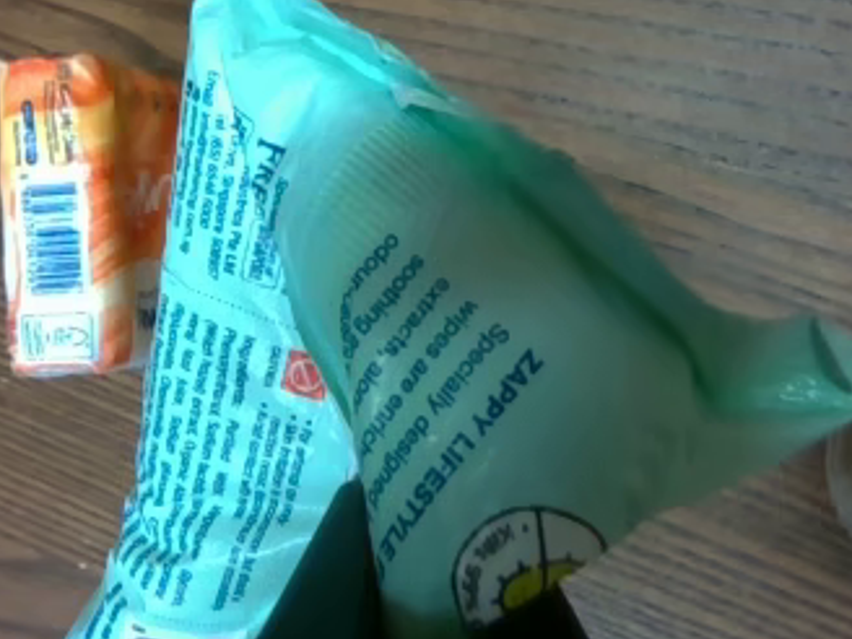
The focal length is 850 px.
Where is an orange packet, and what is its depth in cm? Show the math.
Position in the image: (87, 110)
Edge pixels: (88, 55), (88, 370)
Size in pixels = 370 - 55 = 315 px
Physical size: about 7.2 cm
Distance = focal length * physical size / size in pixels = 850 * 7.2 / 315 = 19.4 cm
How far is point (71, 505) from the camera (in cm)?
24.8
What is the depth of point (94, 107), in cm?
19.5
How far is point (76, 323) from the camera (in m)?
0.19
